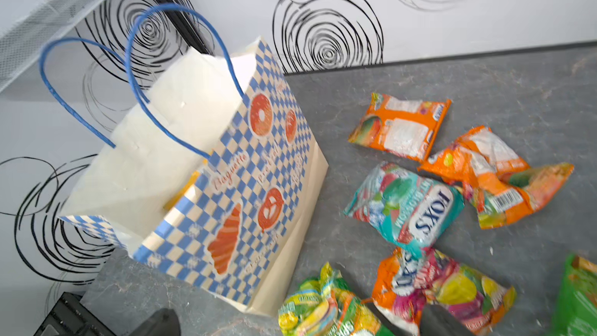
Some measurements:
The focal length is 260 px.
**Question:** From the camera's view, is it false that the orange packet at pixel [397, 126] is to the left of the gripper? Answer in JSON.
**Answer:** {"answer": "yes"}

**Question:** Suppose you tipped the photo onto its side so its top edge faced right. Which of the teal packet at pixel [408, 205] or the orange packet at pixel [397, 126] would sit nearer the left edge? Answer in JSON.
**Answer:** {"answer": "the teal packet"}

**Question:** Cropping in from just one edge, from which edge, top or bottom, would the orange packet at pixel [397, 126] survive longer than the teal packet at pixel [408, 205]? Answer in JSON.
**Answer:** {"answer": "bottom"}

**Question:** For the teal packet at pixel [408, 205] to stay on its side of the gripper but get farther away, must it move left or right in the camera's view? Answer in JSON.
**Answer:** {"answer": "right"}

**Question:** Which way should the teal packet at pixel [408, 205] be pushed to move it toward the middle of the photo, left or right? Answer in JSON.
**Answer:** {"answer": "left"}

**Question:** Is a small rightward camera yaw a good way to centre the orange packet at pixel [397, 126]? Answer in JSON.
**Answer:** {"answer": "yes"}

